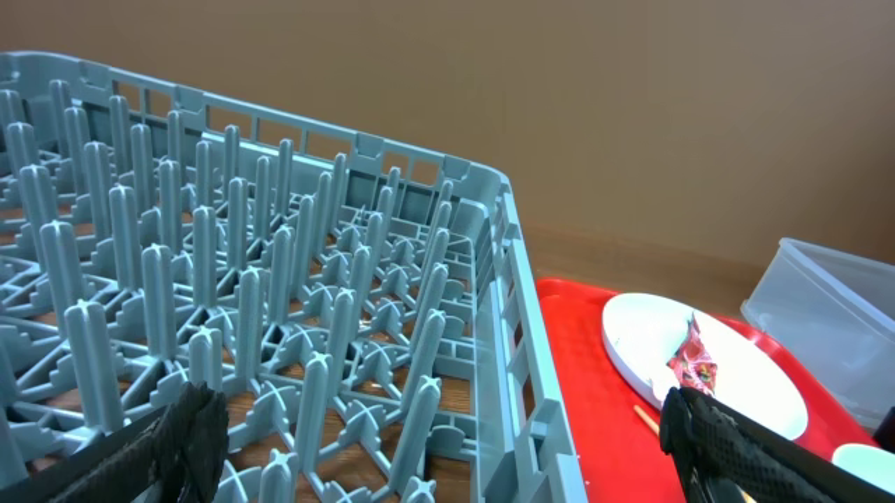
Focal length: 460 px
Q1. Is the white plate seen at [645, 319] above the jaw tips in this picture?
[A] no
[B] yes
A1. [B]

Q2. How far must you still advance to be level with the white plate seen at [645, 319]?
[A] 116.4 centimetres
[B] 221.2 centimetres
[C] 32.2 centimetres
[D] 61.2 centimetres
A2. [C]

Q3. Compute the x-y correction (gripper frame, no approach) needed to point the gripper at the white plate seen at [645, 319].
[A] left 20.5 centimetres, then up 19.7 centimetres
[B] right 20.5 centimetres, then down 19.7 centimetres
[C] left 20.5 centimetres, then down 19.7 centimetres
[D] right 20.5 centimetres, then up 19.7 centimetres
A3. [B]

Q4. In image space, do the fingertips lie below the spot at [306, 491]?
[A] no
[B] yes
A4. [A]

